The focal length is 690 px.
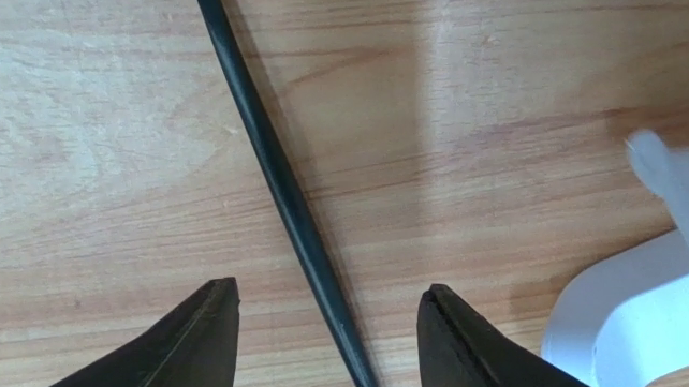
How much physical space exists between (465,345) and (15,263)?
132 millimetres

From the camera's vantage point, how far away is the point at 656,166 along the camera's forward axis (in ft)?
0.586

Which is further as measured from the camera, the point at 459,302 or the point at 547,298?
the point at 547,298

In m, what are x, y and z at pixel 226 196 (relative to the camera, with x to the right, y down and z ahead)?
(-0.030, 0.001, 0.177)

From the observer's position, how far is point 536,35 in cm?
16.3

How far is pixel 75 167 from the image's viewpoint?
171 millimetres

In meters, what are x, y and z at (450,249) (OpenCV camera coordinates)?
(0.028, 0.015, 0.187)

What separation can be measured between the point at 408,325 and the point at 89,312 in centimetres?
8.9

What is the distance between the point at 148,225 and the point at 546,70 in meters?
0.107

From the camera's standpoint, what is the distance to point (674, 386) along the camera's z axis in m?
0.212

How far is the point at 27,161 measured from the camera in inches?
6.68

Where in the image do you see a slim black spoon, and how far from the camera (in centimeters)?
[277, 179], 17.2 centimeters

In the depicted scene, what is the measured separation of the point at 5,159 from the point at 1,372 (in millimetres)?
69

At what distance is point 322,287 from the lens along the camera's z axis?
7.32 inches

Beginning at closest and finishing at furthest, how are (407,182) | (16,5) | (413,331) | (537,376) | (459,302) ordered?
(537,376) < (459,302) < (16,5) < (407,182) < (413,331)

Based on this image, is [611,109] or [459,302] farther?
[611,109]

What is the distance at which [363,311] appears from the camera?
19.4 centimetres

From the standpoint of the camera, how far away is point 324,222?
181mm
